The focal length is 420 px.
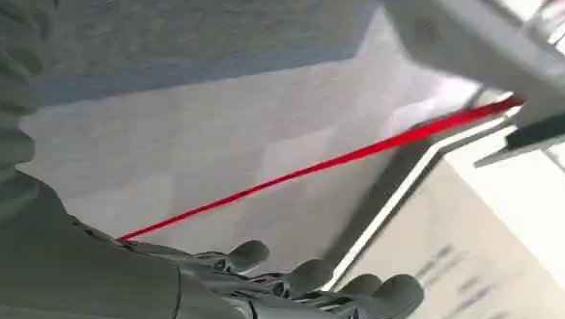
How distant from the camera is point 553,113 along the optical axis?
980mm

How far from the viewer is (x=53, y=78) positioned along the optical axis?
1.345m

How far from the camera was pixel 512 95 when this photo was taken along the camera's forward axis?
3.497 feet

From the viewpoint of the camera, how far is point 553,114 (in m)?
0.981

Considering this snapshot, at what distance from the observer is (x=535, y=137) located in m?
0.938

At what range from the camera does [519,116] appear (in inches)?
41.67

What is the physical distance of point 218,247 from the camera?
3157 millimetres
